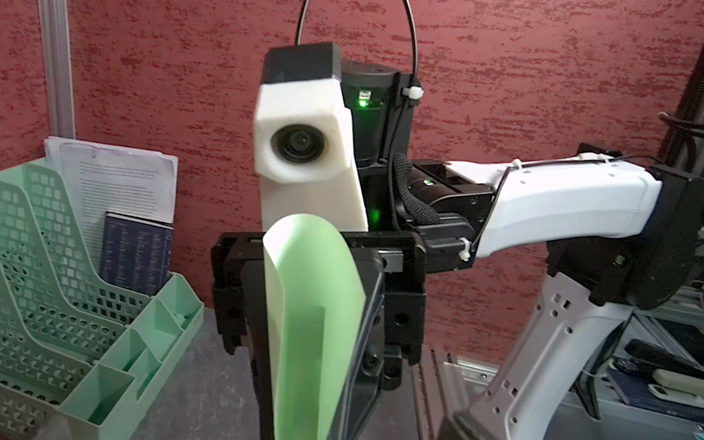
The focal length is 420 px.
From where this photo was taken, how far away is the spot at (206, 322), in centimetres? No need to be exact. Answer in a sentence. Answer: The depth of the spot at (206, 322) is 80 cm.
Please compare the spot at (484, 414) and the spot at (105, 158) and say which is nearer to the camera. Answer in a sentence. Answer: When the spot at (484, 414) and the spot at (105, 158) are compared by distance to the camera, the closer is the spot at (484, 414).
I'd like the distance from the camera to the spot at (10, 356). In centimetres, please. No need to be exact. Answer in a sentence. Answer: The camera sees the spot at (10, 356) at a depth of 57 cm.
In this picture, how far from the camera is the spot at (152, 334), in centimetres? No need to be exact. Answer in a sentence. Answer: The distance between the lens and the spot at (152, 334) is 69 cm.
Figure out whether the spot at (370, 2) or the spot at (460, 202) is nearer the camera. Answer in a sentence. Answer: Of the spot at (460, 202) and the spot at (370, 2), nearest the camera position is the spot at (460, 202).
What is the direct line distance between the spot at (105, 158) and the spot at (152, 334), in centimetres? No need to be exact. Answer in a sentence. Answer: The segment joining the spot at (105, 158) and the spot at (152, 334) has a length of 31 cm.
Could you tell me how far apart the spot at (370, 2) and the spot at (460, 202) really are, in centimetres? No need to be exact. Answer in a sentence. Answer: The straight-line distance between the spot at (370, 2) and the spot at (460, 202) is 47 cm.
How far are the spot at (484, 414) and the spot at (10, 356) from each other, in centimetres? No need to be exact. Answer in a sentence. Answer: From the spot at (484, 414) to the spot at (10, 356) it is 67 cm.
